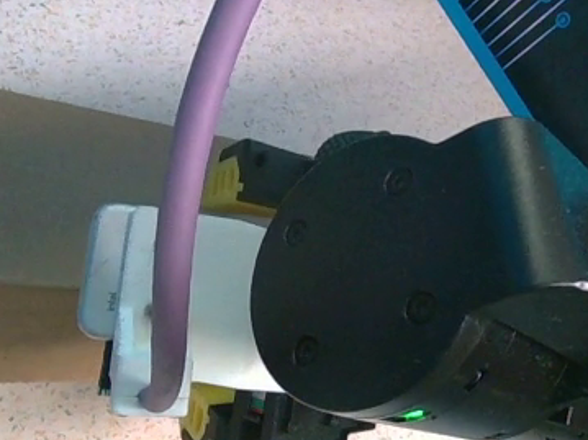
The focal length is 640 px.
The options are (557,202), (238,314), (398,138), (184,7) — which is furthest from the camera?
(184,7)

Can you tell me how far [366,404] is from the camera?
0.377ft

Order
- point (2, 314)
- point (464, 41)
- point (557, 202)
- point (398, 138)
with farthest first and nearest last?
point (464, 41) > point (2, 314) > point (398, 138) > point (557, 202)

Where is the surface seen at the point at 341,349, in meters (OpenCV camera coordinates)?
(0.009, 0.025, 0.123)

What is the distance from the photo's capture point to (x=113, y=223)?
0.193 metres

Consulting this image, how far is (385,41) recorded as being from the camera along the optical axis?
2.224ft

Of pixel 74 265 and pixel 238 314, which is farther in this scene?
pixel 74 265

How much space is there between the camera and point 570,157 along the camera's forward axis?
127mm

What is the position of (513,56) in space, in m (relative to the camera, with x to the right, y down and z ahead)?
(0.286, -0.213, 0.819)

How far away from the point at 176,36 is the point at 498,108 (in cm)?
41.6

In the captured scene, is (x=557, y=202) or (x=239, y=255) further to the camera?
(x=239, y=255)

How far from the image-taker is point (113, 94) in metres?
0.452

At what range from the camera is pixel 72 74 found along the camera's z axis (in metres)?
0.442

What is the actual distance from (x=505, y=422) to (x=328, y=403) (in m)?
0.047

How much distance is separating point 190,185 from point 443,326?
57 millimetres

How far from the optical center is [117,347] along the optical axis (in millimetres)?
186

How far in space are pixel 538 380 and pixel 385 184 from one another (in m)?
0.055

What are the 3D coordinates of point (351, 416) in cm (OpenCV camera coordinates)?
(1.1, 3.8, 12.1)

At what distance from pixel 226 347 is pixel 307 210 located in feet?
0.246

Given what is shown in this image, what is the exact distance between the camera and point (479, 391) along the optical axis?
0.121 m

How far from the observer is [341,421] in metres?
0.252

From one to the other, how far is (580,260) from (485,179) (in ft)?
0.071

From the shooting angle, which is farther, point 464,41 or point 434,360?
point 464,41
